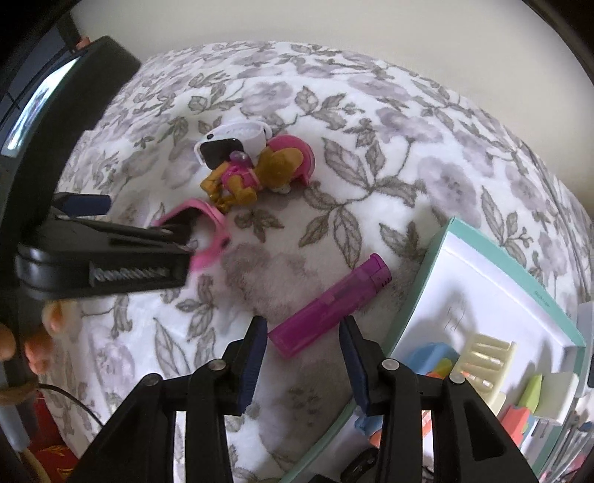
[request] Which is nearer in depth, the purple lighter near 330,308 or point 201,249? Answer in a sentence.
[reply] Between the purple lighter near 330,308 and point 201,249, the one more in the foreground is the purple lighter near 330,308.
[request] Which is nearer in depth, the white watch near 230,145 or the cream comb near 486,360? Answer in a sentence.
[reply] Between the white watch near 230,145 and the cream comb near 486,360, the one more in the foreground is the cream comb.
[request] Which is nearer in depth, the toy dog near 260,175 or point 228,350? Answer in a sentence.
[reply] Between the toy dog near 260,175 and point 228,350, the one more in the foreground is point 228,350.
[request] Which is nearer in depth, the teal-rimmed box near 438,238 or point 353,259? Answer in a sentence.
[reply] Between the teal-rimmed box near 438,238 and point 353,259, the one more in the foreground is the teal-rimmed box near 438,238.
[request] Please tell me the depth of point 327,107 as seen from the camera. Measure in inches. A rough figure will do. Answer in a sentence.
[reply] Measured from the camera, point 327,107 is 7 inches away.
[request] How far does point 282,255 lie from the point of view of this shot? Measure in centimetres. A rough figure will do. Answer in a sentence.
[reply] Point 282,255 is at a depth of 14 centimetres.
